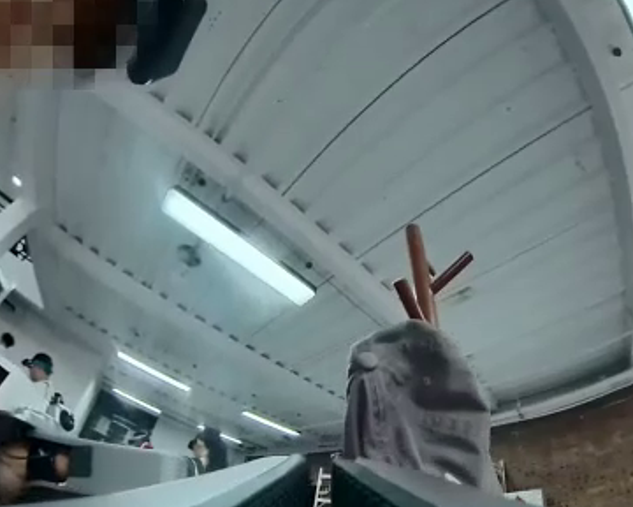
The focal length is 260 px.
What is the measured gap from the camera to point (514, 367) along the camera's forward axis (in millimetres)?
2523

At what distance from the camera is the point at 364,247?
6.554 ft

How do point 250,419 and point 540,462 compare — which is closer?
point 540,462

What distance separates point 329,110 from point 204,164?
2.666ft

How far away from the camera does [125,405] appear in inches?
189.76

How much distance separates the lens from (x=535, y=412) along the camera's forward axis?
2314 mm

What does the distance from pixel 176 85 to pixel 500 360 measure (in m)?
3.829

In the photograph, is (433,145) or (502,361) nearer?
(433,145)

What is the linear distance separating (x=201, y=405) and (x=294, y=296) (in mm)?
4501

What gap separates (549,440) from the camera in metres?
2.053

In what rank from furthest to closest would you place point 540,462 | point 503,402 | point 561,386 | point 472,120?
point 503,402, point 561,386, point 540,462, point 472,120

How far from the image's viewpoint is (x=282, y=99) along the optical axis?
149.7cm

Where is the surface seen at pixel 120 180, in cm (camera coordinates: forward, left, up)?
(198.9, 162.4, 67.9)

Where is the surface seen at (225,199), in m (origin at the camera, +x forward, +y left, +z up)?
(1.740, 0.591, 0.365)

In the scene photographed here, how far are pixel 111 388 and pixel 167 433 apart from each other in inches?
67.62

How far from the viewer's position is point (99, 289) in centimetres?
298.1

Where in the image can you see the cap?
[421,386]

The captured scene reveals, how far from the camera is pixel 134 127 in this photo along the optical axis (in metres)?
1.706
